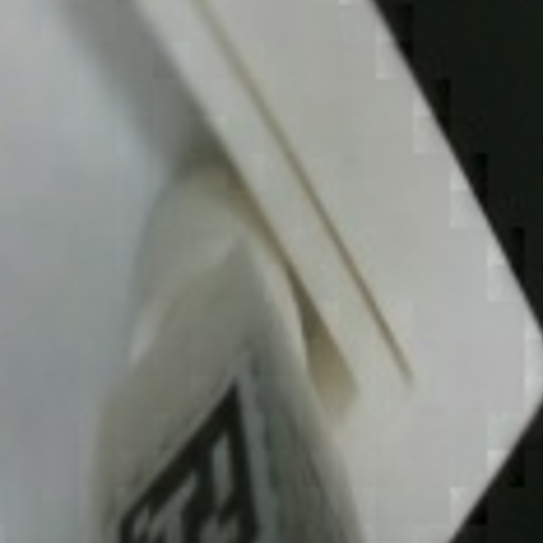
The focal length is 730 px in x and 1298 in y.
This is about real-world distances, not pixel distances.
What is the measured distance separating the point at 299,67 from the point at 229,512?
0.05 metres

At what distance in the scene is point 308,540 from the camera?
82mm

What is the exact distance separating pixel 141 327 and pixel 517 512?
0.334ft

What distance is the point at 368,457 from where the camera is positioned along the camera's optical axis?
0.14m

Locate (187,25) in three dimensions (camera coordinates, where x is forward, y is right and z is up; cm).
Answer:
(12.0, -1.4, 2.3)

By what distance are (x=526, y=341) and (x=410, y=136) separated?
0.111 feet

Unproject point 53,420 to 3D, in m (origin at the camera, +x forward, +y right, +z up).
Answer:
(0.160, -0.048, -0.018)

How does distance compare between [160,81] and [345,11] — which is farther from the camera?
[160,81]

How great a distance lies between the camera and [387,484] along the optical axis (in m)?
0.14

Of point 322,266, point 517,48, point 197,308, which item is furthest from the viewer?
point 517,48

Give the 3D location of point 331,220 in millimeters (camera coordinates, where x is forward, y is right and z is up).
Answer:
(131, 11, 5)

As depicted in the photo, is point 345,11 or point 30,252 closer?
point 345,11

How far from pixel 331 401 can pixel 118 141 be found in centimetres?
5.2

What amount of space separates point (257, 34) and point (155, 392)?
4.1cm

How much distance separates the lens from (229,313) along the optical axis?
11.0cm

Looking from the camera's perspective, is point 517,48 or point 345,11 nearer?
point 345,11

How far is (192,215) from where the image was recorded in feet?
0.45

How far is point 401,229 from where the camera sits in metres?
0.13

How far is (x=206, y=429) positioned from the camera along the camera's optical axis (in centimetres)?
10.0

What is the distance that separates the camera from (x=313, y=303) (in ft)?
0.45

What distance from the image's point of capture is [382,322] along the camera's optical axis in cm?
13.7

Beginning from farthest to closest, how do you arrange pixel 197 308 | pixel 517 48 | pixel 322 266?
pixel 517 48
pixel 322 266
pixel 197 308

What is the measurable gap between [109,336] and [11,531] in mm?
34
